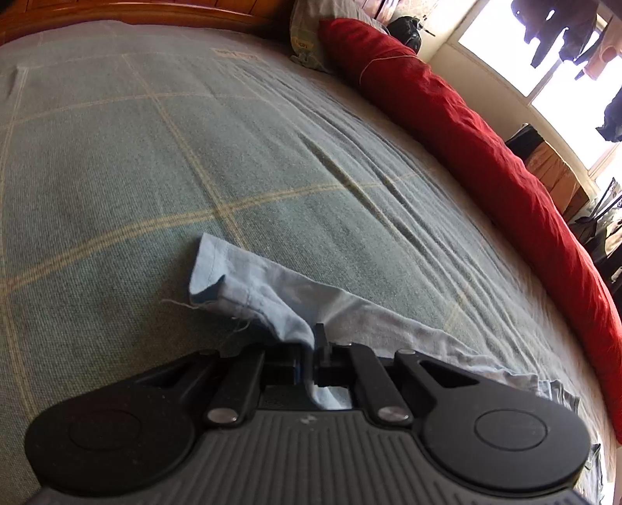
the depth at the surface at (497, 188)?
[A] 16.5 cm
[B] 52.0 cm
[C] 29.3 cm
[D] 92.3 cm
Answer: [B] 52.0 cm
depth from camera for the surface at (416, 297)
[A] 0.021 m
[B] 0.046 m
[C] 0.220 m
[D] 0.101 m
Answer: [C] 0.220 m
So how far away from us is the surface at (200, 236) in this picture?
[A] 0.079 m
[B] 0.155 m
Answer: [B] 0.155 m
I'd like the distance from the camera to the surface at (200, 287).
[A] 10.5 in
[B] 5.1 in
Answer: [B] 5.1 in
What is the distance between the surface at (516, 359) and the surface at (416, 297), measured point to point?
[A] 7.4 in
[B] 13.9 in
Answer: [A] 7.4 in
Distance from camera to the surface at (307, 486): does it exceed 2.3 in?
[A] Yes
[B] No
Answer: [B] No
